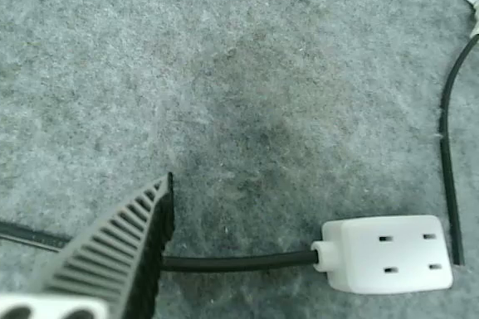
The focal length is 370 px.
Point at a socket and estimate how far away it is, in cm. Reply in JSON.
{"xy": [386, 253], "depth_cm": 15.0}
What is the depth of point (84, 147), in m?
0.15
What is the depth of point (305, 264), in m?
0.15
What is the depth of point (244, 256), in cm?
15.4
